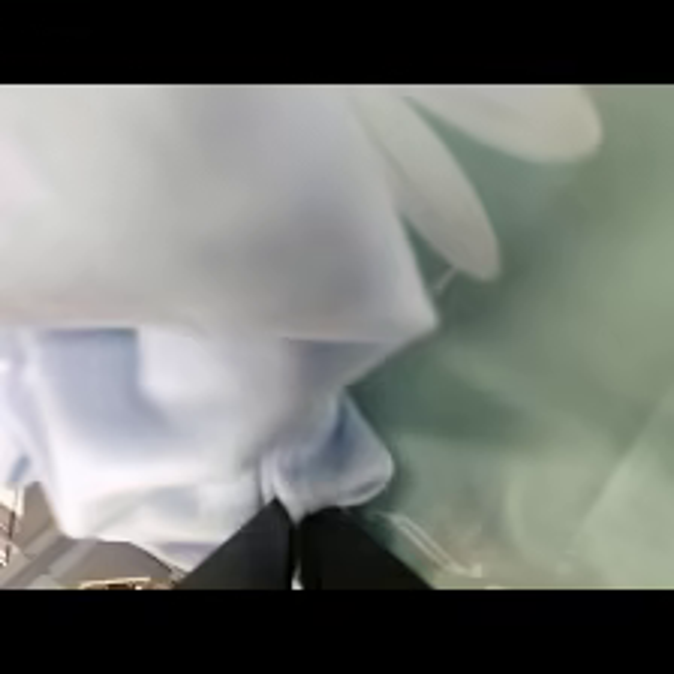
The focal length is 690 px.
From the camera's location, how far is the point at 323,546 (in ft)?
0.509

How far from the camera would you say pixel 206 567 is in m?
0.142

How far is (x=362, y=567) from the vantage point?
0.141 metres
